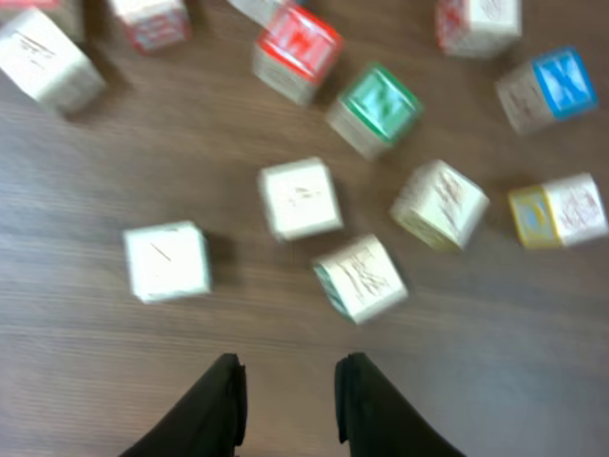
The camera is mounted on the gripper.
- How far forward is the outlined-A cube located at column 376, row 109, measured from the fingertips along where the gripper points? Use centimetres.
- The along-axis distance from the fingertips to the outlined-A cube located at column 376, row 109 works out to 14 cm.
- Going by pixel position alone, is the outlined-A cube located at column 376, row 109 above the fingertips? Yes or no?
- Yes.
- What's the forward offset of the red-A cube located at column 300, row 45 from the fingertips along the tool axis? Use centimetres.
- Depth-wise, along the approach, the red-A cube located at column 300, row 45 lies in front of the fingers by 15 cm.
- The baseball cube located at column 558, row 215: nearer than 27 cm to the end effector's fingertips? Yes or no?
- yes
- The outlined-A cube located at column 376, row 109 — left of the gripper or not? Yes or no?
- no
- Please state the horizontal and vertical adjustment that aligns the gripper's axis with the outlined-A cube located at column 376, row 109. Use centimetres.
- The sideways and vertical offset from the gripper's axis to the outlined-A cube located at column 376, row 109 is 4 cm to the right and 4 cm up.
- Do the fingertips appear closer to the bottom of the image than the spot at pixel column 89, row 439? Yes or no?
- No.
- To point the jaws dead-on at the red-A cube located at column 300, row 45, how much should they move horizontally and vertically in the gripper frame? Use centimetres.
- Aligning the claw with the red-A cube located at column 300, row 45 in the tool frame takes 0 cm to the right and 6 cm up.
